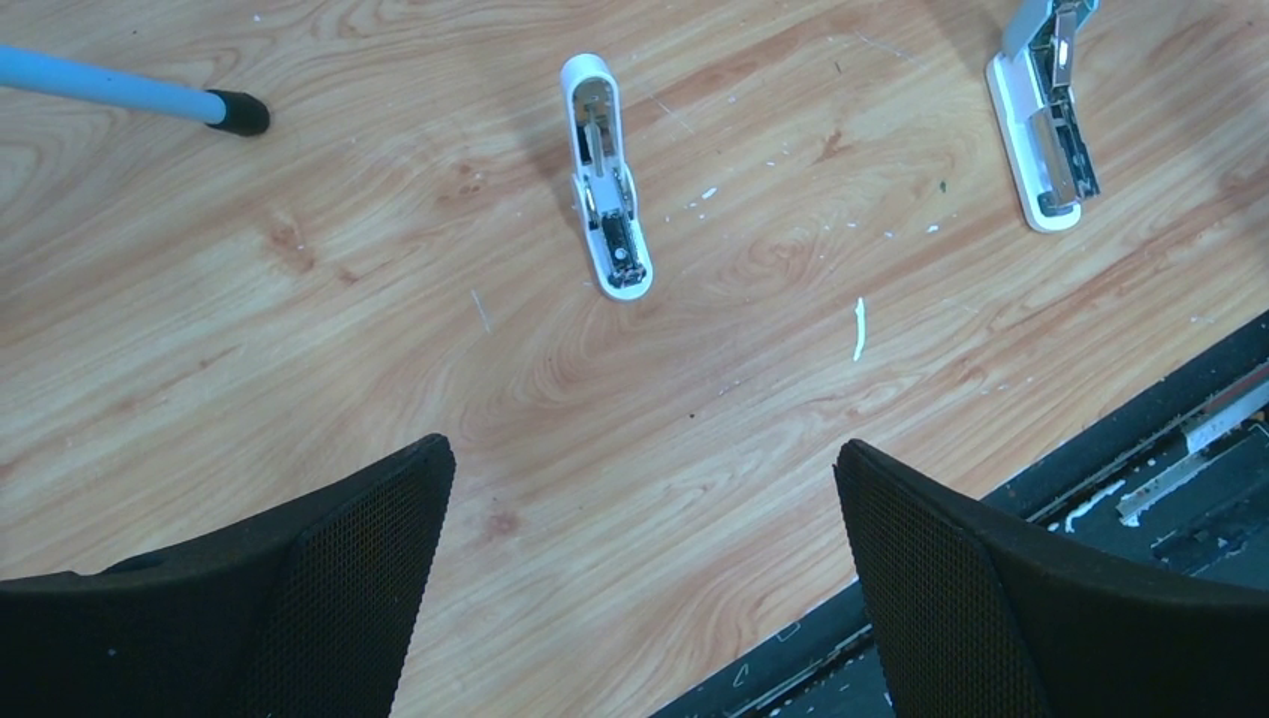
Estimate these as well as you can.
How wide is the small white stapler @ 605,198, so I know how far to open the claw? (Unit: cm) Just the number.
2.7
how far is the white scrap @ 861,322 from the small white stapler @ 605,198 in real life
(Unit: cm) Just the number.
14.9
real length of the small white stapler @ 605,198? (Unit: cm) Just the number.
11.2
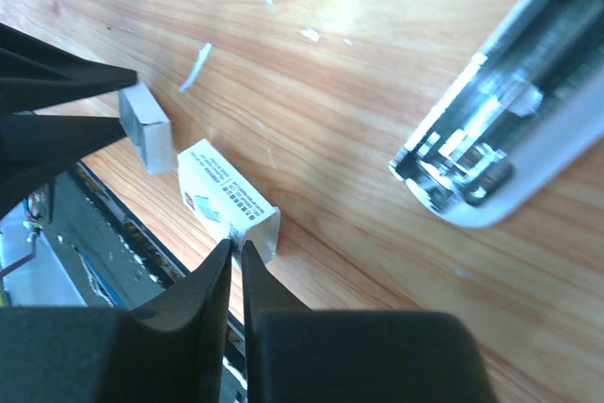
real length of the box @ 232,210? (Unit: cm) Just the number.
5.9
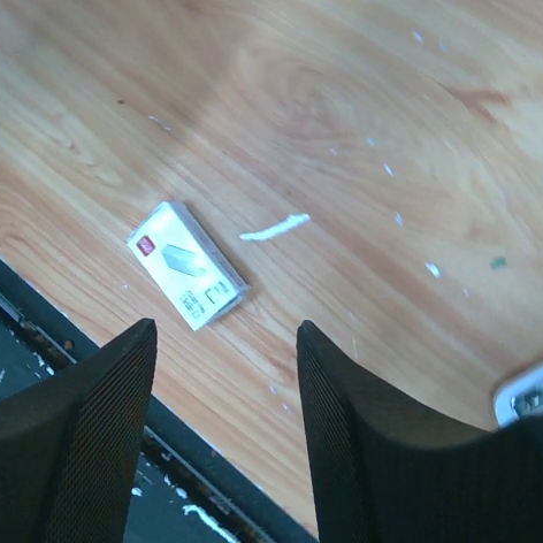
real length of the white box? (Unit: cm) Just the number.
5.7
